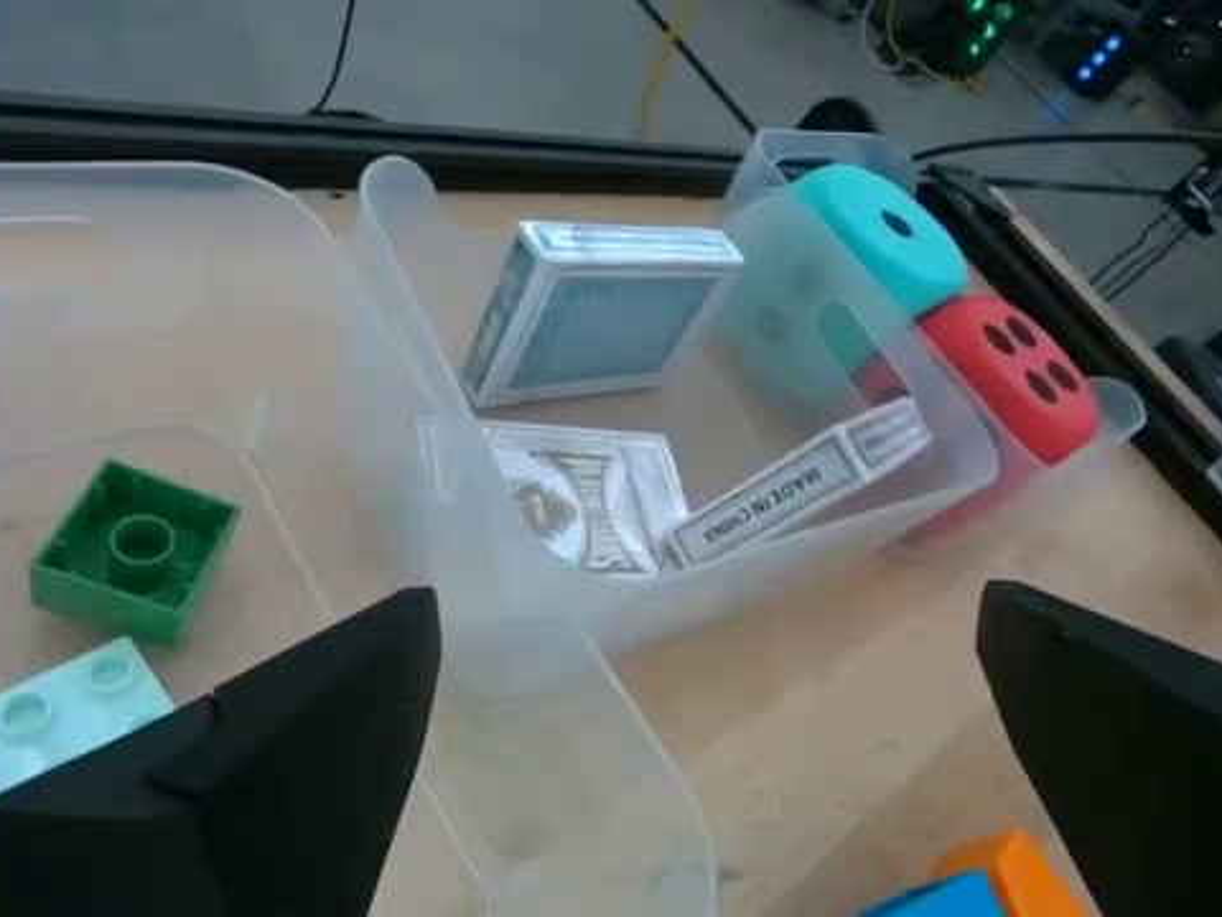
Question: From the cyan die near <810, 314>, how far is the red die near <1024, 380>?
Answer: They're about 87 millimeters apart.

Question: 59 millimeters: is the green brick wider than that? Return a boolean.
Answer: false

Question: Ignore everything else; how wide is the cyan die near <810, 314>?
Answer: 109 millimeters, roughly.

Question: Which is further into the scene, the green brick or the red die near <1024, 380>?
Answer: My answer is the red die.

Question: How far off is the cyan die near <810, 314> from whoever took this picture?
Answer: The camera is 336 millimeters from the cyan die near <810, 314>.

